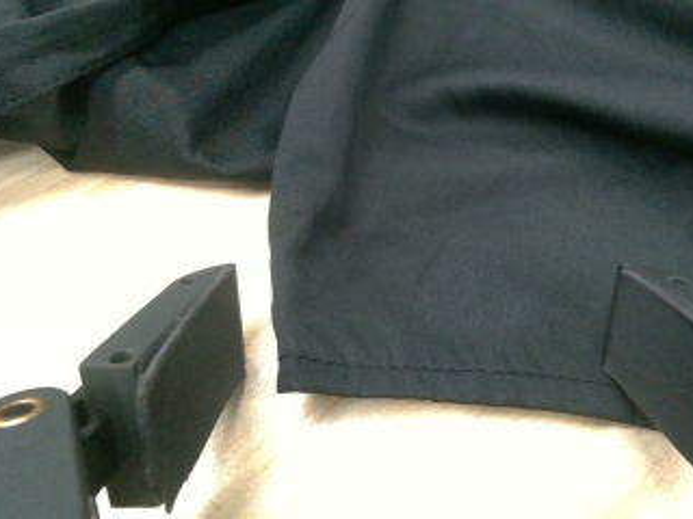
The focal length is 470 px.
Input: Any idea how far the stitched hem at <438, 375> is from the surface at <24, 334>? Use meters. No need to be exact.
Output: 0.10m
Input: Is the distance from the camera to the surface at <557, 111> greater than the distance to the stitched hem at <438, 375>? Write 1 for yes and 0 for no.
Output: 1
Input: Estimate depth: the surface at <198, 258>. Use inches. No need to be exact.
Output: 4in
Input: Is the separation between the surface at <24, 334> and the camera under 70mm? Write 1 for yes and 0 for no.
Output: 0
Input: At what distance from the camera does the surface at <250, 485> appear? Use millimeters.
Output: 96mm
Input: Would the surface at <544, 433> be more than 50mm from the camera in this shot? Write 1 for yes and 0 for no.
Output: 1
